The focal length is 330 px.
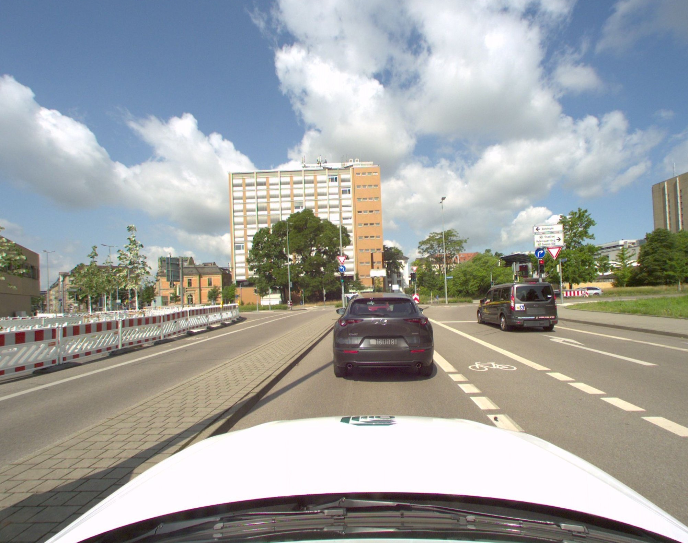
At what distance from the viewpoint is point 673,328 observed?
1019 cm

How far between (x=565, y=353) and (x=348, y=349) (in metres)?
5.59

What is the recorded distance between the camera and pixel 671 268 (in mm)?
54999

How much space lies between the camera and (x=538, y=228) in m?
19.4

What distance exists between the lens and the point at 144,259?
65.2 feet

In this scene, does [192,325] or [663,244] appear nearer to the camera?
[192,325]

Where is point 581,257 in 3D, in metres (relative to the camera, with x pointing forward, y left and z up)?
(53.82, -39.88, 2.31)

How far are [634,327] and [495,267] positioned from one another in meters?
44.7

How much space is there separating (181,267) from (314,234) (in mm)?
39257

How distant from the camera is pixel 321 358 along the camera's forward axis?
25.4 feet

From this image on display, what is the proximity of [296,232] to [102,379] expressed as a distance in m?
63.3

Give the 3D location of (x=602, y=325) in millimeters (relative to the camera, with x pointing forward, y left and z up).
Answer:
(12809, -10463, -2134)

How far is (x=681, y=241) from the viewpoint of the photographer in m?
61.5

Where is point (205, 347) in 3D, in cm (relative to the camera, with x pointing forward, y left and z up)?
(1057, 432, -237)

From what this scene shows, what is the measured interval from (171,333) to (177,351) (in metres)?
4.06

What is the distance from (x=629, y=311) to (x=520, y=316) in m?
8.24

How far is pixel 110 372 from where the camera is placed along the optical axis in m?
7.55

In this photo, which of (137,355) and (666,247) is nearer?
(137,355)

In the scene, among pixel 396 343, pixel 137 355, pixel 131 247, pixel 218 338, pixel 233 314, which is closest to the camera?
pixel 396 343

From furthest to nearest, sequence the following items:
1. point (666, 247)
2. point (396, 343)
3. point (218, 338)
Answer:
point (666, 247), point (218, 338), point (396, 343)

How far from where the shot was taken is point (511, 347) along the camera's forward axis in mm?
8523

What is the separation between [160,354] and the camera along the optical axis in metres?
9.94

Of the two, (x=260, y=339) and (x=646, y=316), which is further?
(x=646, y=316)
